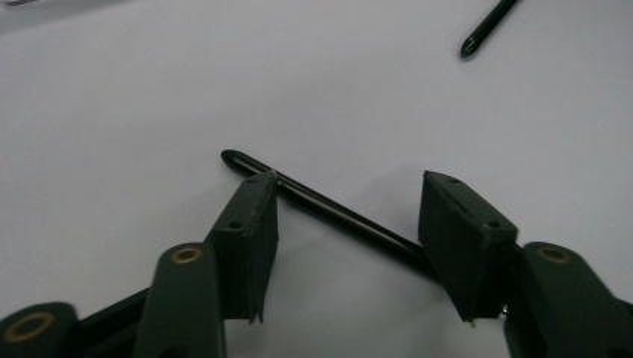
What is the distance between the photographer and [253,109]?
132mm

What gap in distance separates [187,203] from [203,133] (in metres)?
0.029

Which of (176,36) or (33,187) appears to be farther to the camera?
(176,36)

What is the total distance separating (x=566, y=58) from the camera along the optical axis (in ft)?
0.484

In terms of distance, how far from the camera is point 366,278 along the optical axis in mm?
103

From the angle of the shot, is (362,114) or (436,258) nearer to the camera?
(436,258)

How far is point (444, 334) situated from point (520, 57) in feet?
0.418

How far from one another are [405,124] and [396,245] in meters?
0.051

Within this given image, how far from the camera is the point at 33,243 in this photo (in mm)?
106

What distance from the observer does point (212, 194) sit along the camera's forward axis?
115mm

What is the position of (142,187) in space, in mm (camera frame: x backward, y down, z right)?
(-116, 3, -63)

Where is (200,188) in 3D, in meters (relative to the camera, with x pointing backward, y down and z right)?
(-0.116, 0.004, -0.042)

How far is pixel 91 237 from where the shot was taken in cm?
10.7

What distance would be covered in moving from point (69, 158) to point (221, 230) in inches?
3.61

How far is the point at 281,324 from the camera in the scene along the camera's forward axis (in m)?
0.096

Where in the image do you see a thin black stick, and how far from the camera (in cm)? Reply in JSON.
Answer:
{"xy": [339, 215], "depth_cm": 10.9}

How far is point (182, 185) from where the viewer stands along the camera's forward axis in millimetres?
116

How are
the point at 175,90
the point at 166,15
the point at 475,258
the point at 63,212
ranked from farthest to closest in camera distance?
1. the point at 166,15
2. the point at 175,90
3. the point at 63,212
4. the point at 475,258
